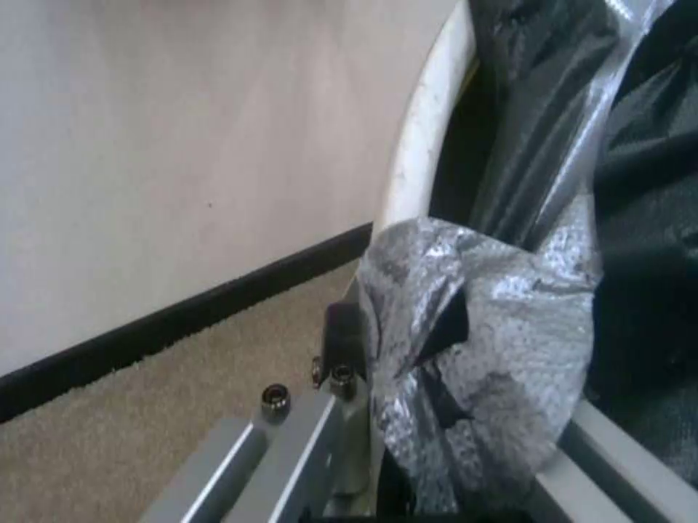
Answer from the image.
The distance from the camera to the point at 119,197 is 0.405m.
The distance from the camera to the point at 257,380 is 0.534m.
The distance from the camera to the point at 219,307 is 0.568m.
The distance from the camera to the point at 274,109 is 0.468m.
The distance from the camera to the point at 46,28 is 0.301m.
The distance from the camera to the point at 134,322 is 0.495m.
